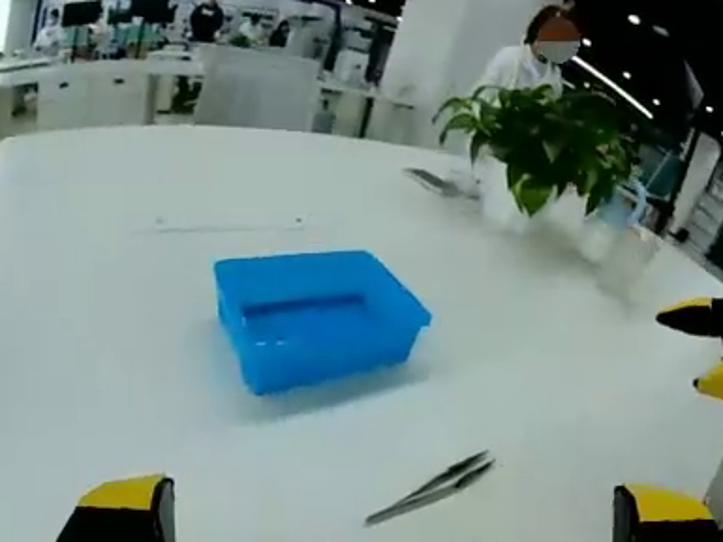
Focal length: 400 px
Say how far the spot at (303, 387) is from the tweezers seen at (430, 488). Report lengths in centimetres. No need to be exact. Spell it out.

thirteen centimetres

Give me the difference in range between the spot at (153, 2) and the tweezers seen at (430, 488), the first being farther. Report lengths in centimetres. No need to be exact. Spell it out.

three hundred fifty-two centimetres

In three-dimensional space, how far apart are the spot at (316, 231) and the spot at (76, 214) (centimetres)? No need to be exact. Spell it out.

thirty-six centimetres

